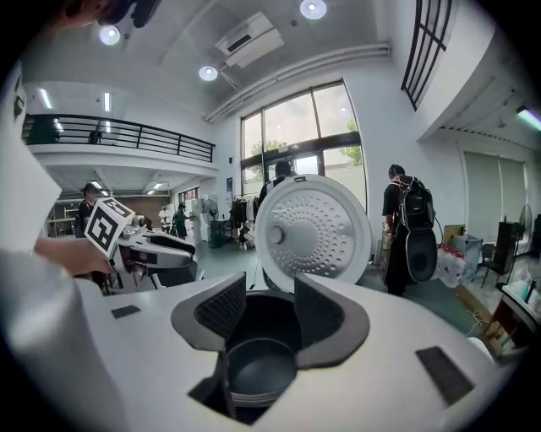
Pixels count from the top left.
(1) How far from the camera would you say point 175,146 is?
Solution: 306 cm
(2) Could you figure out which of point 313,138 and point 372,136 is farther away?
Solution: point 313,138
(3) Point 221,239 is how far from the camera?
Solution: 390 cm
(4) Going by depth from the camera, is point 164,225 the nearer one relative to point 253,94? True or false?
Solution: false
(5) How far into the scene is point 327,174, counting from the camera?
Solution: 276 cm
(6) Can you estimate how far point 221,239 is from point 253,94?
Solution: 465 cm
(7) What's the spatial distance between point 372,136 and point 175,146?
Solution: 509 cm
